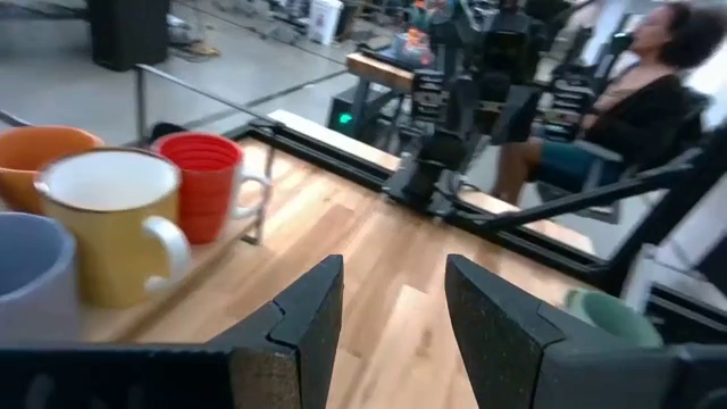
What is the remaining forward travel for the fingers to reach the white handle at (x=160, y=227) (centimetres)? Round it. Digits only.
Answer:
16
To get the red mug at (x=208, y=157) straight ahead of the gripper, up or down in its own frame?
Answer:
down
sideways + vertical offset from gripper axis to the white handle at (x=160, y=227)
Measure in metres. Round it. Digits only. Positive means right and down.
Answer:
(-0.17, 0.05)
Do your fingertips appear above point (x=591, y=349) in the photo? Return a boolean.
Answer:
true
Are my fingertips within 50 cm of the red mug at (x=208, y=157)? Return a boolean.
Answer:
true
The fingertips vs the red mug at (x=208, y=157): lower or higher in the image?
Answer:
lower
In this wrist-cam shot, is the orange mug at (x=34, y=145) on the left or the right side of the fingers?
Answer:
left
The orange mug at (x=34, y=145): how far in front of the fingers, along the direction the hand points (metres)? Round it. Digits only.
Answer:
0.25
